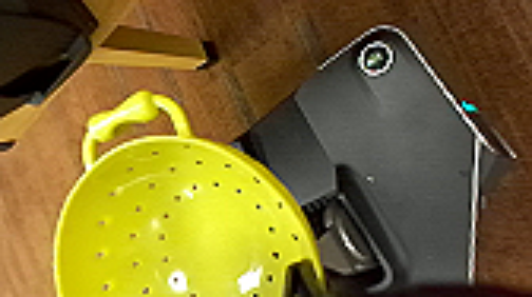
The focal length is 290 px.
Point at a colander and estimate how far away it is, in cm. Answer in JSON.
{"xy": [185, 225], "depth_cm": 16.9}
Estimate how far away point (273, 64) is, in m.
0.926
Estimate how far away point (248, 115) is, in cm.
101.7
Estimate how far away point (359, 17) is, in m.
0.764
